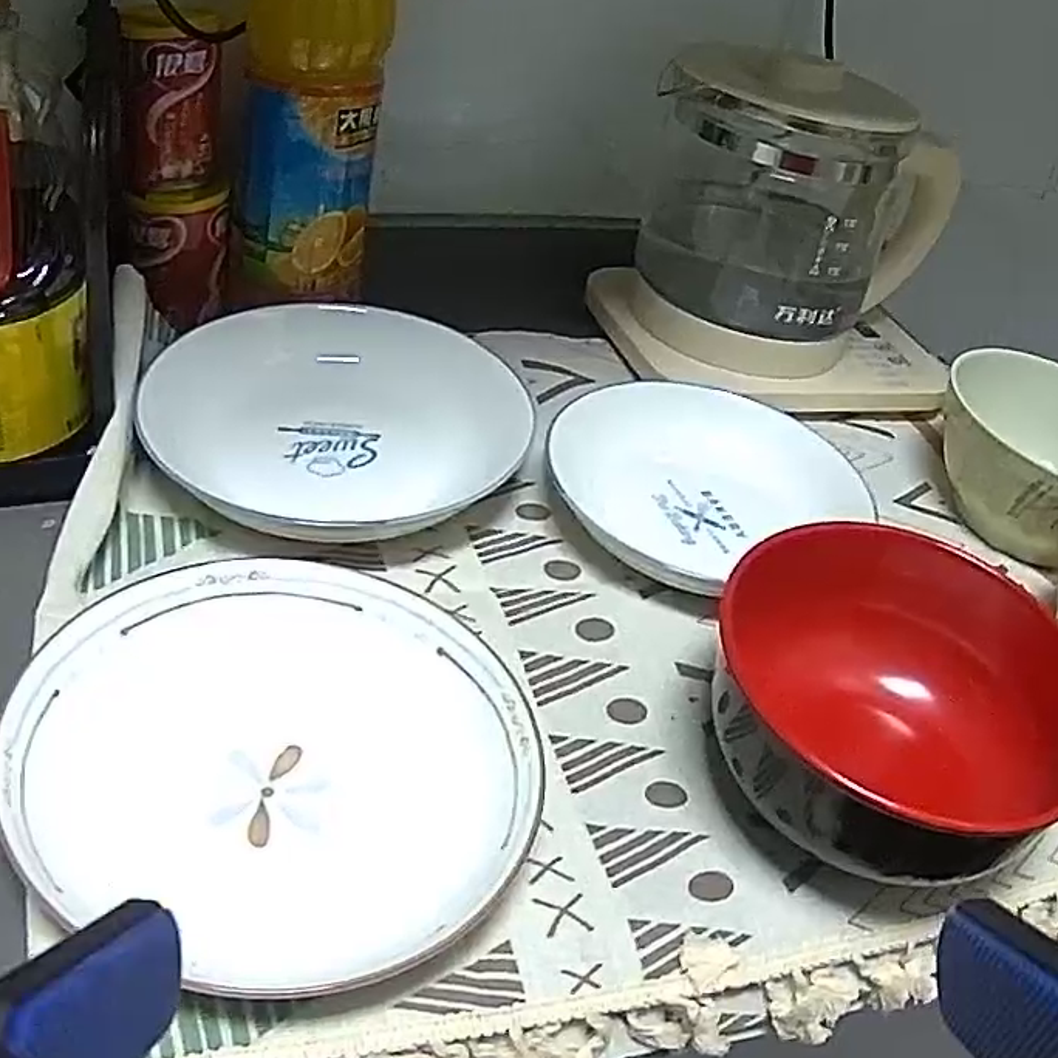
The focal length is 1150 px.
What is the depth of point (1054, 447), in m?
0.67
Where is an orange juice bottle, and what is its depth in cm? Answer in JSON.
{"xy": [325, 2], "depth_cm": 51.9}
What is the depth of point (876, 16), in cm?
71.2
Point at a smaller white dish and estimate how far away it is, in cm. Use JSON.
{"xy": [308, 421], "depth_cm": 59.3}
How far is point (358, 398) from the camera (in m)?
0.61
